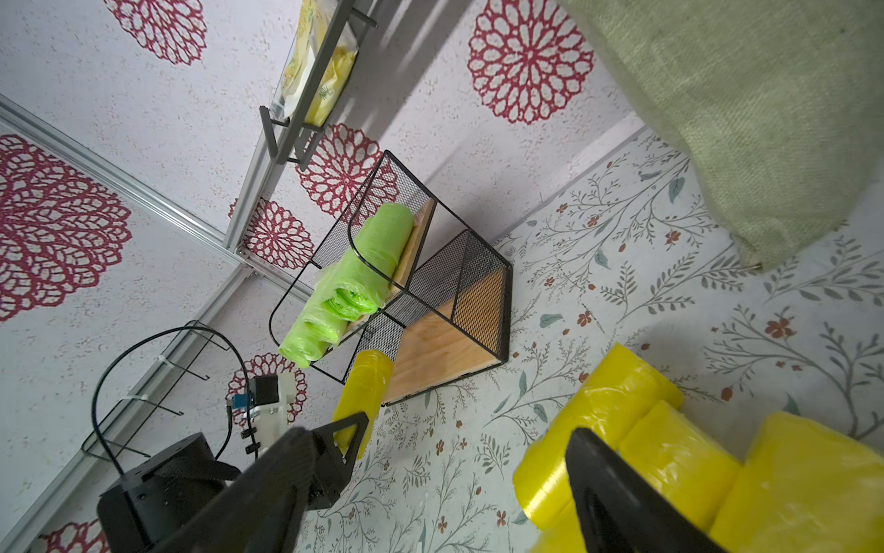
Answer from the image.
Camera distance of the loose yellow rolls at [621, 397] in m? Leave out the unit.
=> 0.214
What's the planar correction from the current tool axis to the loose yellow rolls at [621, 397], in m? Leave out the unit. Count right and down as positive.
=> [0.126, 0.081]
